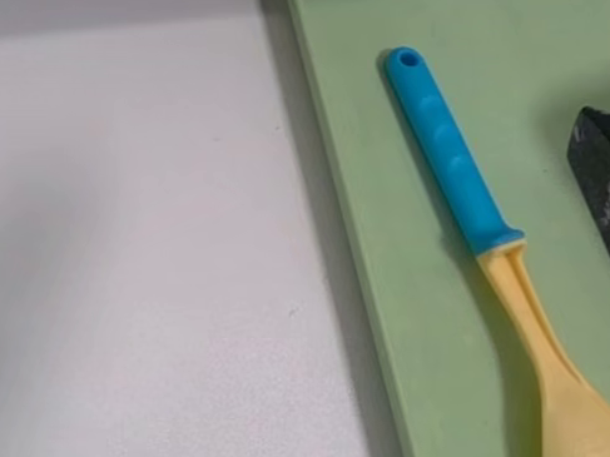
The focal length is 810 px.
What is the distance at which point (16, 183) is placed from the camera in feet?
0.800

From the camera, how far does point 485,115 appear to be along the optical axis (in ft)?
0.973

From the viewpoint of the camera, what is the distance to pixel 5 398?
0.227 metres

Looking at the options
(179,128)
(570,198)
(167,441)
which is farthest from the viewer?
(570,198)

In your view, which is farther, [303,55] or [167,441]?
[303,55]

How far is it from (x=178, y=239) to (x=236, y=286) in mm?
23

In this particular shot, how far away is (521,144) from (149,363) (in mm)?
152

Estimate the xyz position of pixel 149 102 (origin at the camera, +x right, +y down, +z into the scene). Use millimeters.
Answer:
(-52, -42, 264)

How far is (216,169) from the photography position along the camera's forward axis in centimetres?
26.4

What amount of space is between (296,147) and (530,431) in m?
0.116

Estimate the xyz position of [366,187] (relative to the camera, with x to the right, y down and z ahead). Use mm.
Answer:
(19, -14, 275)

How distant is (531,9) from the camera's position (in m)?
0.316

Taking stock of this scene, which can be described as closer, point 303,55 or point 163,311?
point 163,311

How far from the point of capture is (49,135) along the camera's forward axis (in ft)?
0.823

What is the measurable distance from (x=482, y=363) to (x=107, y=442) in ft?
0.395

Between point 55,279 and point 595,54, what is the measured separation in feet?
0.715

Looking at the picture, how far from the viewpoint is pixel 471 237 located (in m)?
0.273

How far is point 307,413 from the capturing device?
252 millimetres

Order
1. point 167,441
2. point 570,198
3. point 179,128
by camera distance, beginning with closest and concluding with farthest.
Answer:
point 167,441 < point 179,128 < point 570,198

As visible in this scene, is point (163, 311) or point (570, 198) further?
point (570, 198)

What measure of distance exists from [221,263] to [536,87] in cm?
13.8

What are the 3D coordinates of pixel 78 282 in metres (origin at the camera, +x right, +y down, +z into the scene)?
(-0.069, 0.016, 0.242)

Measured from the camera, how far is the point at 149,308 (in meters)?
0.246
